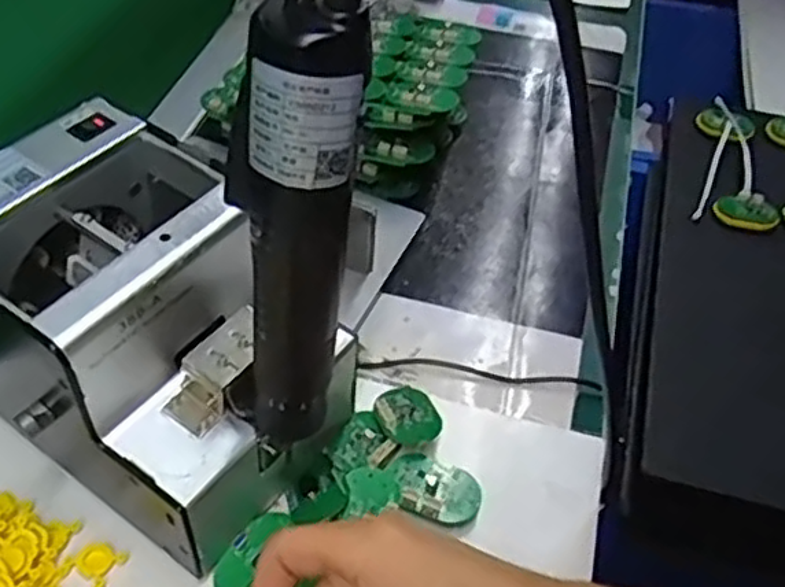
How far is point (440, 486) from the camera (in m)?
0.442
